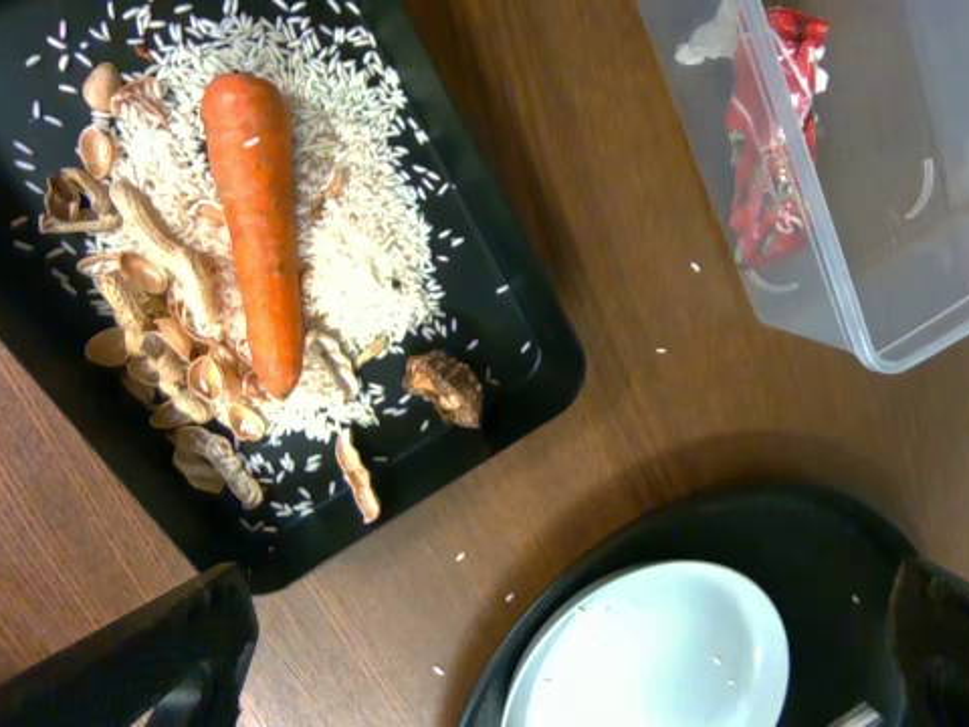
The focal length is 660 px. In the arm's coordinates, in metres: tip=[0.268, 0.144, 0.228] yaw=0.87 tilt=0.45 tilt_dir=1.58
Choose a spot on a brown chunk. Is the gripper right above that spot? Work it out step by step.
Brown chunk: pixel (443, 380)
Going straight down, the gripper lands at: (405, 357)
Gap right in the image ≈ 0.016 m
Gap up in the image ≈ -0.009 m
Image right, in the arm's axes = (cos(yaw), sin(yaw)) = (cos(0.87), sin(0.87)) = (0.645, 0.764)
Image up, in the arm's axes = (-sin(yaw), cos(yaw)) = (-0.764, 0.645)
Move = gap right × image right + gap up × image up = 0.016 × (0.645, 0.764) + (-0.009) × (-0.764, 0.645) = (0.017, 0.006) m
Goal = tip + move = (0.268, 0.144) + (0.017, 0.006) = (0.285, 0.150) m
Distance to move = √(0.017² + 0.006²) = 0.018 m
Lined up (within 0.02 m)? 0.018 < 0.02, so yes
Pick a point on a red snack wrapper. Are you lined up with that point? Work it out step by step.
Red snack wrapper: pixel (766, 221)
Going straight down, the gripper lands at: (405, 357)
Gap right in the image ≈ 0.166 m
Gap up in the image ≈ 0.065 m
Image right, in the arm's axes = (cos(yaw), sin(yaw)) = (cos(0.87), sin(0.87)) = (0.645, 0.764)
Image up, in the arm's axes = (-sin(yaw), cos(yaw)) = (-0.764, 0.645)
Move = gap right × image right + gap up × image up = 0.166 × (0.645, 0.764) + 0.065 × (-0.764, 0.645) = (0.057, 0.169) m
Goal = tip + move = (0.268, 0.144) + (0.057, 0.169) = (0.325, 0.313) m
Distance to move = √(0.057² + 0.169²) = 0.178 m
Lined up (within 0.02 m)? 0.178 ≥ 0.02, so no
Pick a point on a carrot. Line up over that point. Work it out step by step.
Carrot: pixel (245, 110)
Going straight down, the gripper lands at: (405, 357)
Gap right in the image ≈ -0.059 m
Gap up in the image ≈ 0.103 m
Image right, in the arm's axes = (cos(yaw), sin(yaw)) = (cos(0.87), sin(0.87)) = (0.645, 0.764)
Image up, in the arm's axes = (-sin(yaw), cos(yaw)) = (-0.764, 0.645)
Move = gap right × image right + gap up × image up = -0.059 × (0.645, 0.764) + 0.103 × (-0.764, 0.645) = (-0.117, 0.021) m
Goal = tip + move = (0.268, 0.144) + (-0.117, 0.021) = (0.151, 0.165) m
Distance to move = √((-0.117)² + 0.021²) = 0.119 m
Lined up before the move (within 0.02 m)? 0.119 ≥ 0.02, so no
